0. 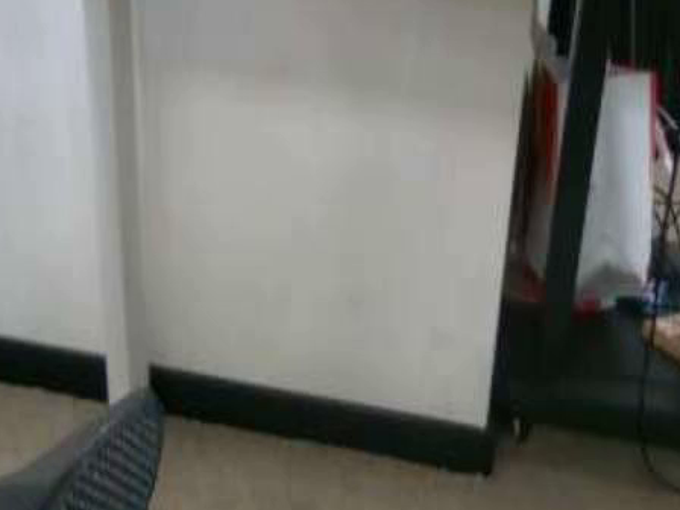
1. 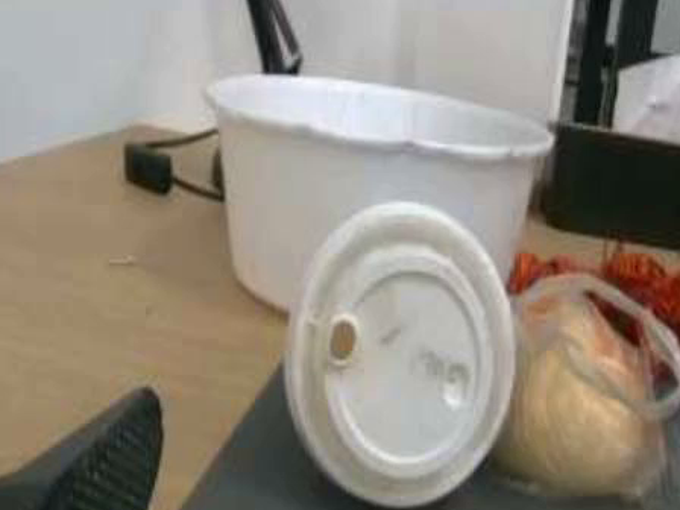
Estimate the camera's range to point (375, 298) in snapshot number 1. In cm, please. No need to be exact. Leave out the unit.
28

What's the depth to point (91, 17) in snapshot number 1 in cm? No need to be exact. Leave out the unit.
93

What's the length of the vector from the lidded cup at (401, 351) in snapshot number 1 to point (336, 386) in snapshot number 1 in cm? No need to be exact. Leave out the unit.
3

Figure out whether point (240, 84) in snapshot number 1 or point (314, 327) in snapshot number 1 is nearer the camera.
point (314, 327) in snapshot number 1

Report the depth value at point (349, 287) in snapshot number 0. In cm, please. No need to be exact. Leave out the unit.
92

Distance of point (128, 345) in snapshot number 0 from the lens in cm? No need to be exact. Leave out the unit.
89

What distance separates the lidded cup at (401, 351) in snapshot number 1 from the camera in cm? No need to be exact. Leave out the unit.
28

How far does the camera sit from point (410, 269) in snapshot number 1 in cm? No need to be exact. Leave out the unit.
28

